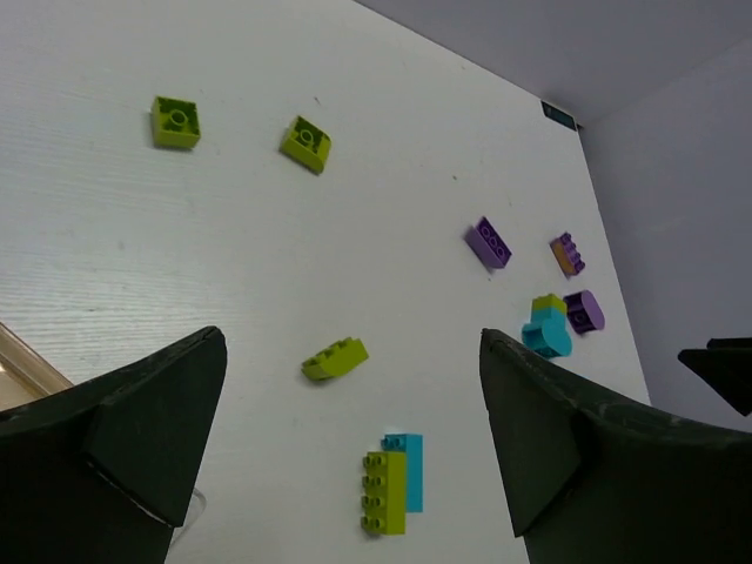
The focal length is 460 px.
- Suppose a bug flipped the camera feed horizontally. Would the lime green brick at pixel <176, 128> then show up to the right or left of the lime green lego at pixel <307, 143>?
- Right.
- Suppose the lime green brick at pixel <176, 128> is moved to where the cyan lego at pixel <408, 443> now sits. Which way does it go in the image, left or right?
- Right.
